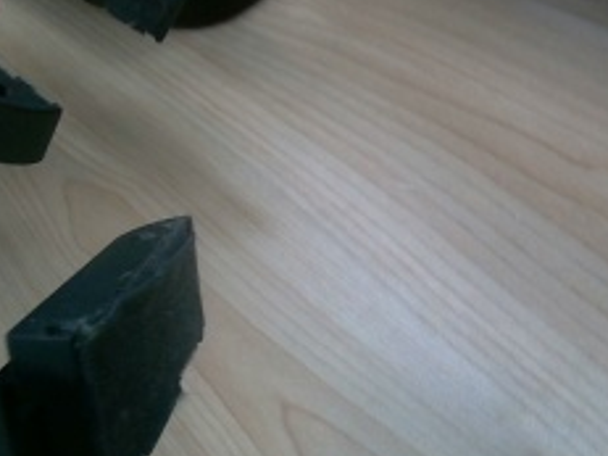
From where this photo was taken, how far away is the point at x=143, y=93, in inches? 10.1 in
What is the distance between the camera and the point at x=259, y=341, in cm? 17.9 cm
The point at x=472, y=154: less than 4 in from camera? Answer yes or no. no
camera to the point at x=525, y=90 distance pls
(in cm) 21.5 cm
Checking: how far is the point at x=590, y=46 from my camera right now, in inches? 8.7 in
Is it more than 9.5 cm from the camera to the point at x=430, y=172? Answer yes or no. yes
